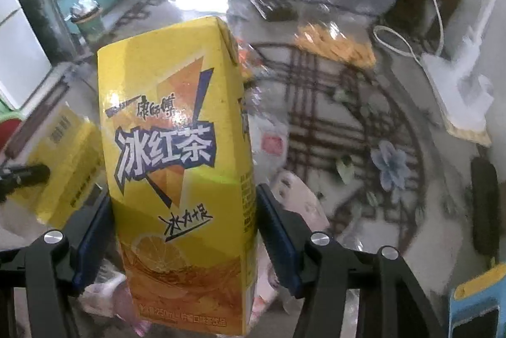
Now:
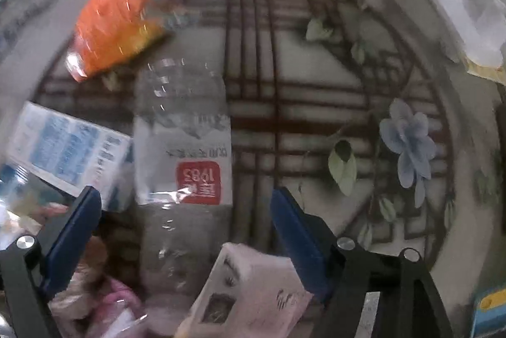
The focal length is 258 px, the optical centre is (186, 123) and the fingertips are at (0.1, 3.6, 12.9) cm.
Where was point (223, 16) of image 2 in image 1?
[286, 78]
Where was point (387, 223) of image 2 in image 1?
[371, 207]
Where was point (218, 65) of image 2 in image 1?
[281, 104]
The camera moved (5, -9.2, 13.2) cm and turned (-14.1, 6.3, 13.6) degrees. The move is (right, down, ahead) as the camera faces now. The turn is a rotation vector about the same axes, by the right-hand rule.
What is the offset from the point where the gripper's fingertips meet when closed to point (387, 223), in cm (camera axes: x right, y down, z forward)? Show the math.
Same point in image 1: (371, 207)
Lens distortion: too large to triangulate
Estimated depth ≈ 14.4 cm
Right of the camera ≈ 15.6 cm
Down from the camera ≈ 7.8 cm
Offset = (right, down, depth) - fingertips = (15.6, 7.8, 14.4) - (0.1, 3.6, 12.9) = (15.5, 4.2, 1.5) cm
Is that point where the fingertips would close? no
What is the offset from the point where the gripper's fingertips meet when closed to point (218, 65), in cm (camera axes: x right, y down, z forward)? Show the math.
Same point in image 1: (281, 104)
Lens distortion: small
Without the rotation = (281, 104) rotated by (14.1, -6.3, -13.6) degrees = (240, 20)
Shift in y = 20 - 65 = -45 px
Pixels from centre = 20 - 123 = -103 px
Depth = (focal length × move down - pixels from centre × move ahead) / shift = (258 × (-9.2) - (-103) × 13.2) / (-45) = (-2373.6 - (-1359.6)) / (-45) = -1014 / (-45) = 22.5 cm
Right of the camera ≈ 2.8 cm
Down from the camera ≈ -5.2 cm
Offset = (right, down, depth) - fingertips = (2.8, -5.2, 22.5) - (0.1, 3.6, 12.9) = (2.7, -8.8, 9.6) cm
Is that point where the fingertips would close? no
